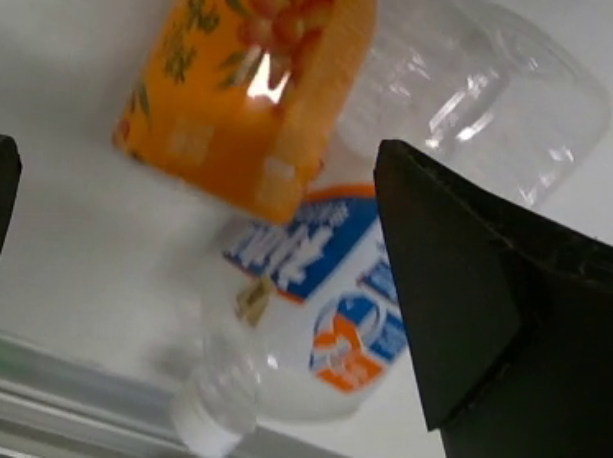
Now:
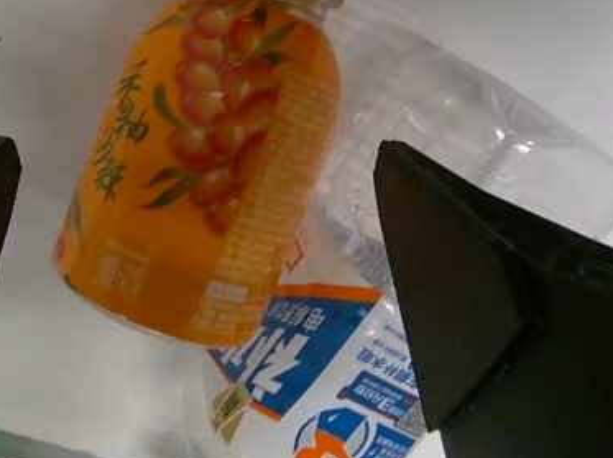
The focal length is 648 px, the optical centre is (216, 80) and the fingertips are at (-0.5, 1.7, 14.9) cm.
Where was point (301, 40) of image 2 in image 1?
out of view
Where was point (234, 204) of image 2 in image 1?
[292, 89]
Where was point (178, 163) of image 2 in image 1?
[246, 49]
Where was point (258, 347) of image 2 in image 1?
[284, 243]
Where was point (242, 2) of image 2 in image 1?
out of view
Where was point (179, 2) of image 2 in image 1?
out of view
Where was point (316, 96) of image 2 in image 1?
[362, 4]
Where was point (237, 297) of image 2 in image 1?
[287, 175]
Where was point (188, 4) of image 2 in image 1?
out of view
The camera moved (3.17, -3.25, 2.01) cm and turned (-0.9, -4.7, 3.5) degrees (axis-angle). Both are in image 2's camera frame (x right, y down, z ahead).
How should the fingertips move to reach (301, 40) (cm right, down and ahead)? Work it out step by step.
In image 1: out of view, so can't triangulate
Estimated depth ≈ 16.7 cm
Right of the camera = (x - centre x) · depth / focal length = (301 - 216) · 16.7 / 648 = 2.2 cm
Down from the camera = (y - centre y) · depth / focal length = (40 - 80) · 16.7 / 648 = -1.0 cm
From the fingertips = (right, down, depth) - fingertips = (2.2, -1.0, 16.7) - (-0.5, 1.7, 14.9) = (2.7, -2.7, 1.8) cm
Between the fingers? no
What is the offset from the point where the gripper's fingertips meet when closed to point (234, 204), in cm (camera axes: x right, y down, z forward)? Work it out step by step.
In image 1: (292, 89)
Lens distortion: small
With the camera's turn undone = (292, 89) rotated by (0.9, 4.7, -3.5) degrees = (347, 73)
Parallax in y = 73 - 204 = -131 px
Pixels from centre = 73 - 80 = -7 px
Depth = (focal length · move down - pixels from centre · move ahead) / parallax = (648 · (-3.25) - (-7) · 2.01) / (-131) = (-2106 - (-14.07)) / (-131) = -2091.93 / (-131) = 16.0 cm
Right of the camera = (x - centre x) · depth / focal length = (234 - 216) · 16.0 / 648 = 0.4 cm
Down from the camera = (y - centre y) · depth / focal length = (204 - 80) · 16.0 / 648 = 3.1 cm
From the fingertips = (right, down, depth) - fingertips = (0.4, 3.1, 16.0) - (-0.5, 1.7, 14.9) = (0.9, 1.4, 1.1) cm
Between the fingers? maybe
